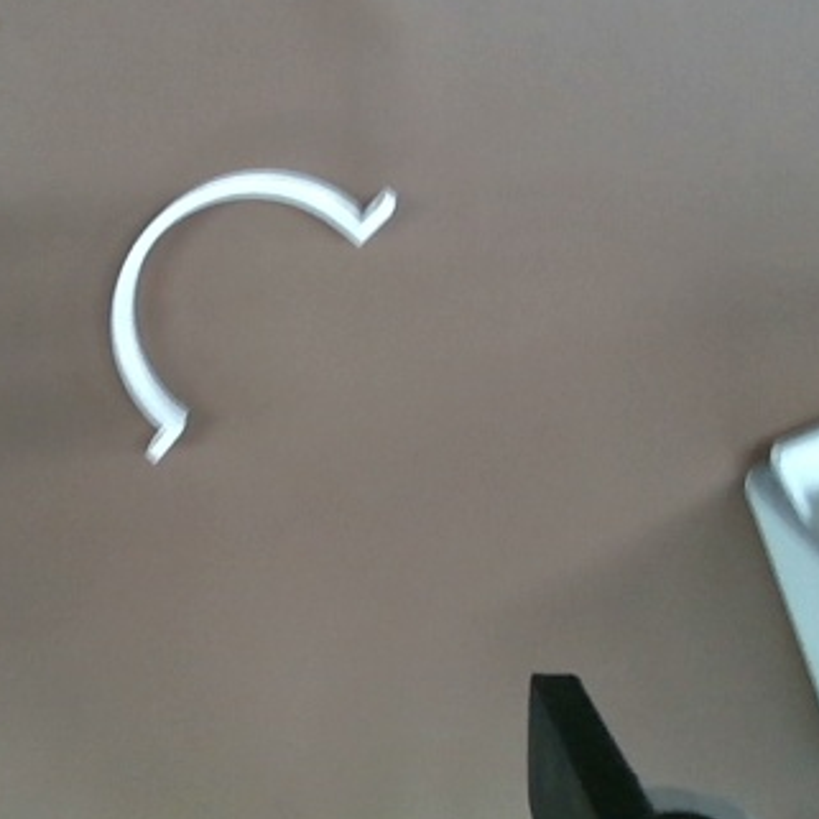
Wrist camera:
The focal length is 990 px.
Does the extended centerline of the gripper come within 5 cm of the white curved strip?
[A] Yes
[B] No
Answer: [B]
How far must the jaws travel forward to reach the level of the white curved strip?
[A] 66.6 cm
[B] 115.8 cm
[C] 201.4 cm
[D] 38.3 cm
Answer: [D]
